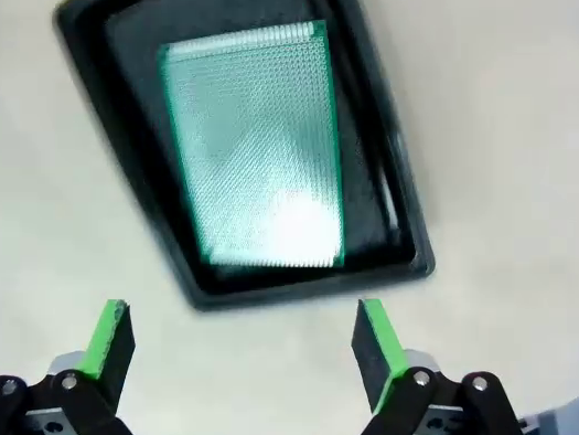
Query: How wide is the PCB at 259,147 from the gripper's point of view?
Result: 7.8 centimeters
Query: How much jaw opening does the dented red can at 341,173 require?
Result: I'd need a view that shows the dented red can, and this one doesn't.
